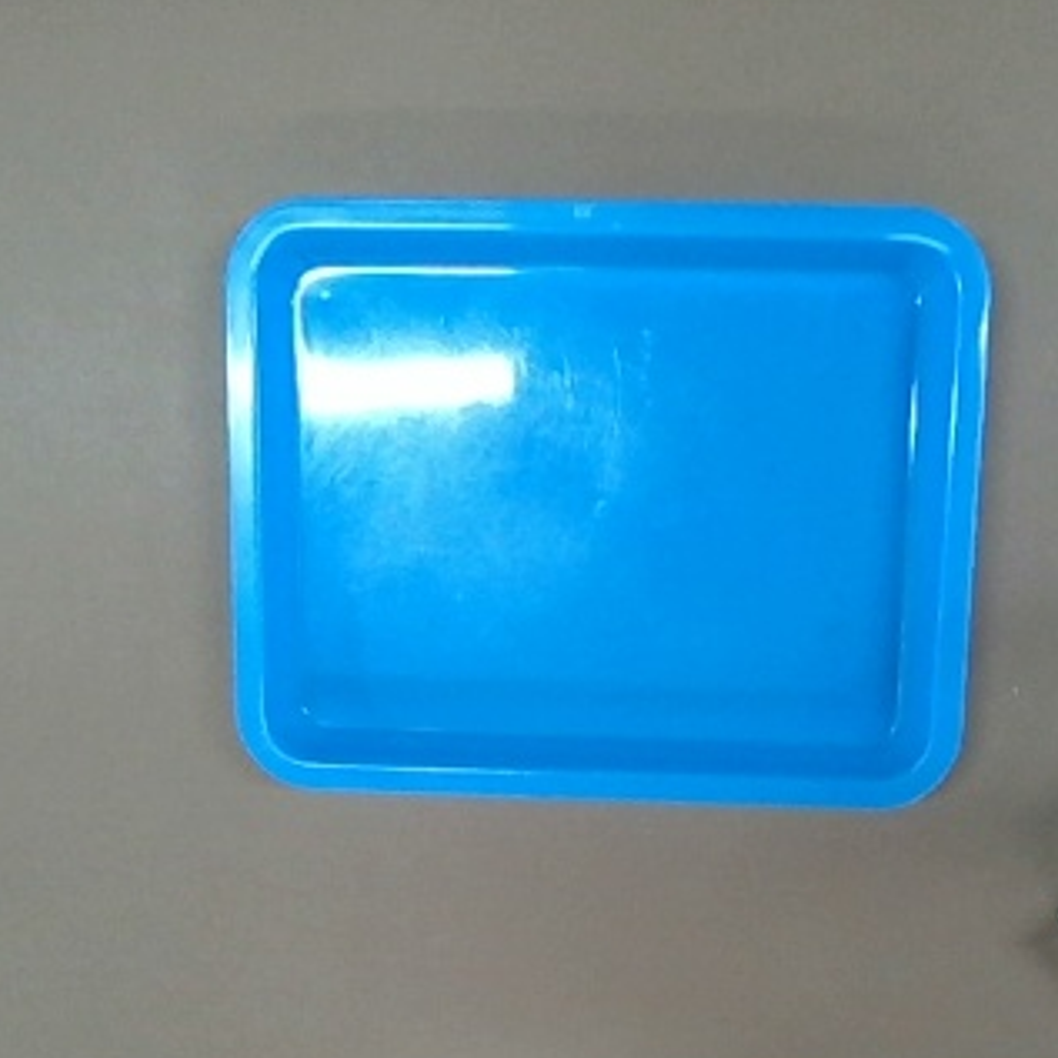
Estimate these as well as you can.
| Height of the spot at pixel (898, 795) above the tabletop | 29 mm |
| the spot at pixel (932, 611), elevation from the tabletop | 25 mm |
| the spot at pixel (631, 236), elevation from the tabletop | 23 mm |
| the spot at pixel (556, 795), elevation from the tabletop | 27 mm |
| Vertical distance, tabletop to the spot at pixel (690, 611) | 0 mm |
